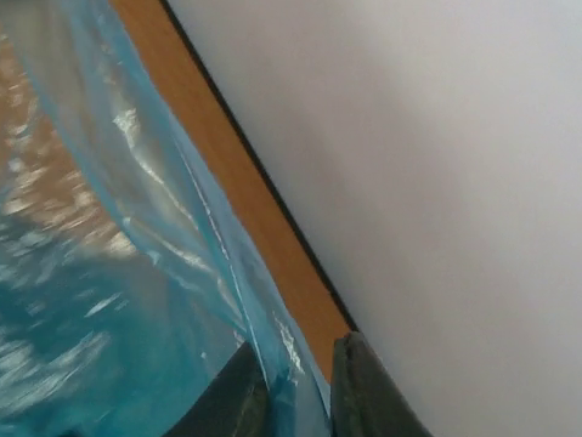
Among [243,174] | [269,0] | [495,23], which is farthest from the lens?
[243,174]

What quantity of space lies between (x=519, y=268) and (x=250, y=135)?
397 mm

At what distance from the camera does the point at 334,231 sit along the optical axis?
64.7cm

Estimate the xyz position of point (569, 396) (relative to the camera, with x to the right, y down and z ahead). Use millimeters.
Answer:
(299, 191, 509)

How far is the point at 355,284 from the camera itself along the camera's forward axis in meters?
0.66

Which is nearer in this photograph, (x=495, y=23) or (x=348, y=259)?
(x=495, y=23)

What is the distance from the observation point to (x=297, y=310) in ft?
2.04

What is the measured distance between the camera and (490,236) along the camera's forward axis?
50.0cm

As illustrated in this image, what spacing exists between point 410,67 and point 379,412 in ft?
1.56

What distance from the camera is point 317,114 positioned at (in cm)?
59.3

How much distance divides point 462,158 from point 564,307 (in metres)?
0.18

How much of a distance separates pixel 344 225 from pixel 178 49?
0.34m

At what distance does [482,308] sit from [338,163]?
0.24m

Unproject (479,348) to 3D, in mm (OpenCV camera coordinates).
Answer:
(222, 154, 562)

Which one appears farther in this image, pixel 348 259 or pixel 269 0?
pixel 348 259

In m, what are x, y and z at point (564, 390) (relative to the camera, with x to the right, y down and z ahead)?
(0.294, 0.184, 0.509)

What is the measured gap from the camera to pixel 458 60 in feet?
1.48

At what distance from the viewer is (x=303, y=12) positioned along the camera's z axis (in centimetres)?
55.2

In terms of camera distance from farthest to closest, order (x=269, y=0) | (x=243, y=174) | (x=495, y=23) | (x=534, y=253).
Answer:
(x=243, y=174) > (x=269, y=0) > (x=534, y=253) > (x=495, y=23)

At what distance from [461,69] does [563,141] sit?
0.12 metres

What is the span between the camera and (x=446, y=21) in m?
0.45

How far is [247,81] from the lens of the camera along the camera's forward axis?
0.65 metres

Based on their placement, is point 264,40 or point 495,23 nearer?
point 495,23
